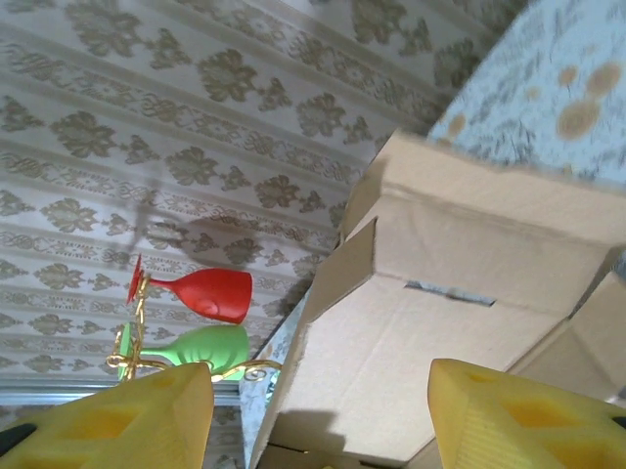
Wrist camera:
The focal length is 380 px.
Which of point <201, 359> and the box at <430, 321> is at the front, depth-wise? The box at <430, 321>.
Estimate depth: point <412, 63>. (Unit: millimetres) Roughly is fine. Approx. 502 mm.
I need to know: is point <305, 52> over 600 mm from the camera? No.
Between point <407, 388> and point <305, 52>, what's the distance? (Unit: millimetres) Roughly is fine. Approx. 391 mm.
Point <178, 225> is less than 200 mm from camera, true? No.
Compute the norm of the vector from the box at <430, 321> to point <178, 225>. (Unit: millimetres) Roughly is fine. Approx. 473 mm.
